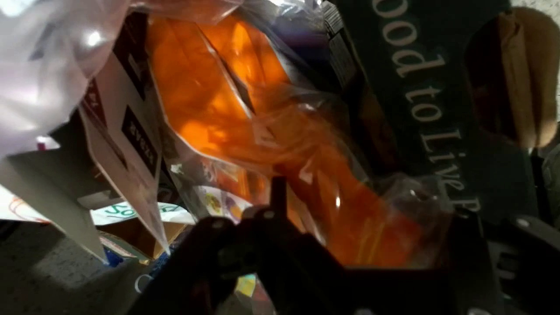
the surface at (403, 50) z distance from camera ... 5.2 inches.
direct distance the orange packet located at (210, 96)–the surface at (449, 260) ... 5.3 inches.
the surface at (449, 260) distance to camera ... 3.6 inches.
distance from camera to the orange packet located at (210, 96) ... 6.8 inches.
